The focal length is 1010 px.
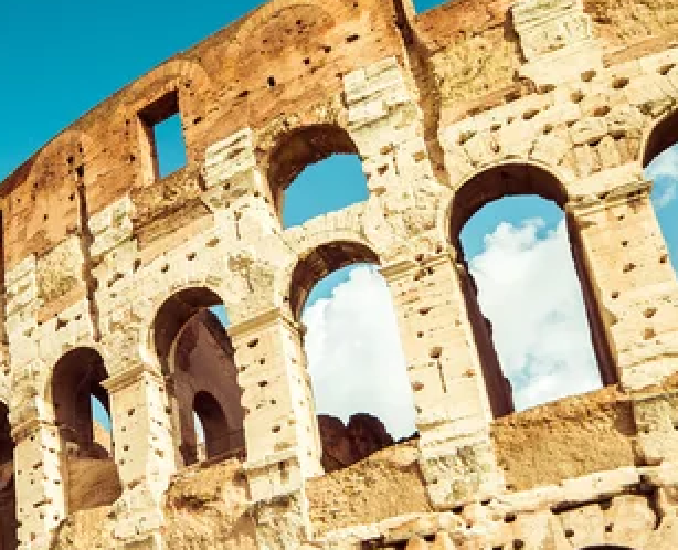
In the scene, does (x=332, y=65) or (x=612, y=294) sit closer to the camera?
(x=612, y=294)

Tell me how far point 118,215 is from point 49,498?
378 centimetres

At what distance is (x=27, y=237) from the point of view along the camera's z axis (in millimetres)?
14759

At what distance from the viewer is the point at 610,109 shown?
10464 millimetres

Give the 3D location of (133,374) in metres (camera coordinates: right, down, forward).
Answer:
(-2.50, 1.21, 12.20)

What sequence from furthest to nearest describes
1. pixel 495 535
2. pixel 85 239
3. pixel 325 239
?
1. pixel 85 239
2. pixel 325 239
3. pixel 495 535

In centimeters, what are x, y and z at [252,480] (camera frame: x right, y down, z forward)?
(-93, 218, 1083)

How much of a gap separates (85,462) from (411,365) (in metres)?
5.62

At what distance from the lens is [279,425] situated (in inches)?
427

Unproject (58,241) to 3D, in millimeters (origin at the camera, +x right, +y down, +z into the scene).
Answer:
(-4005, -471, 14152)

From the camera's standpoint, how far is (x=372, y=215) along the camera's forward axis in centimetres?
1119

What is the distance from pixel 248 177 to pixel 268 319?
192 cm

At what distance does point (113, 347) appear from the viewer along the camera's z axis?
12622mm

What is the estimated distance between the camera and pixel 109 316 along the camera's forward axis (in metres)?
12.9

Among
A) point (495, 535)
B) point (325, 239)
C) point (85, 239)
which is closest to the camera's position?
point (495, 535)

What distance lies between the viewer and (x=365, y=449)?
593 inches

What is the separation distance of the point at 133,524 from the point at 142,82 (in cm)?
616

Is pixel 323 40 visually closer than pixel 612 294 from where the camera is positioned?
No

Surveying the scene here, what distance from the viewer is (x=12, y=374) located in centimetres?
1397

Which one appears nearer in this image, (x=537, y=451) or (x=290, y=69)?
(x=537, y=451)

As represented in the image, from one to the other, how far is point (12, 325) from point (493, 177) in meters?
7.36

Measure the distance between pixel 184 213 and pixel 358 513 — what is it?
4525 millimetres

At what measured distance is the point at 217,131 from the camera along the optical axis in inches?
508
